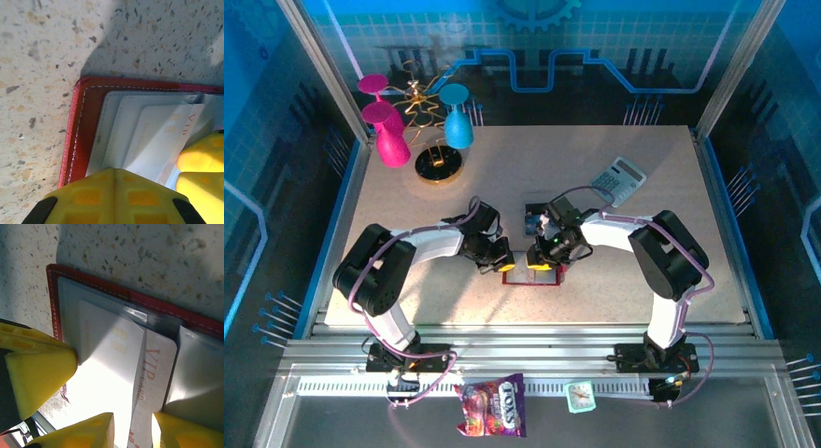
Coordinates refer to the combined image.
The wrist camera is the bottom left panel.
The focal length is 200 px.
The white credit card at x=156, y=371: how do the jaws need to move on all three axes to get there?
1 cm to the right, 3 cm up, 0 cm back
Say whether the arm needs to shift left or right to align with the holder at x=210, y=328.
Right
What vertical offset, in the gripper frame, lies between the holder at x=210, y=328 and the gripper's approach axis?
5 cm up
